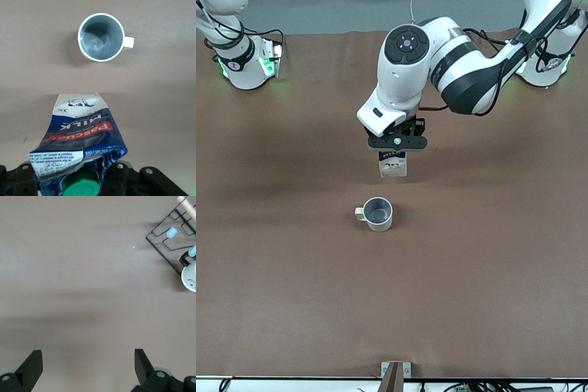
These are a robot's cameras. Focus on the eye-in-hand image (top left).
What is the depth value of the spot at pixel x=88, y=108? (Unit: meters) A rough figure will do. Roughly 0.19 meters.
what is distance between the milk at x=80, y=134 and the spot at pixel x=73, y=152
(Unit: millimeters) About 26 millimeters.
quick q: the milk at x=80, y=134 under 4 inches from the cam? No.
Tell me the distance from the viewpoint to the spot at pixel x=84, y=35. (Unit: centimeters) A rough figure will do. The spot at pixel x=84, y=35 sits about 35 centimeters away.
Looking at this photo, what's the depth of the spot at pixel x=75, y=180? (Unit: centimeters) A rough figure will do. 11 centimeters from the camera.
